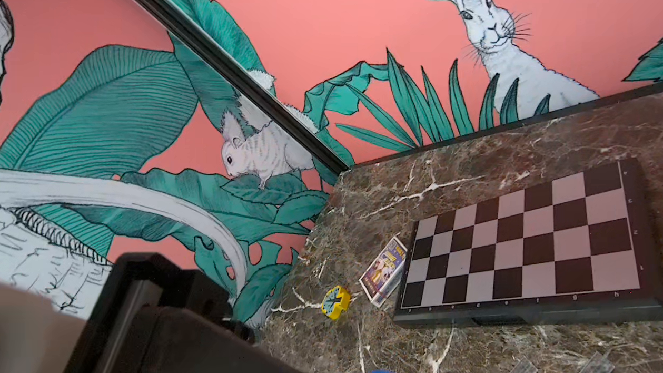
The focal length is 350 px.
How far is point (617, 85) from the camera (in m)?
0.458
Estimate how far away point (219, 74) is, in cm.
78.8
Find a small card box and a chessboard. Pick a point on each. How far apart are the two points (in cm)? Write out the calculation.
Small card box: pixel (384, 270), depth ≈ 53.3 cm
Chessboard: pixel (525, 246), depth ≈ 37.4 cm
Difference across the image ≈ 15.6 cm
Depth difference = 53.3 − 37.4 = 15.9 cm
Distance = √(difference across the image² + depth difference²) = √(15.6² + 15.9²) = 22.3 cm
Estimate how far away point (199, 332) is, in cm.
11.4
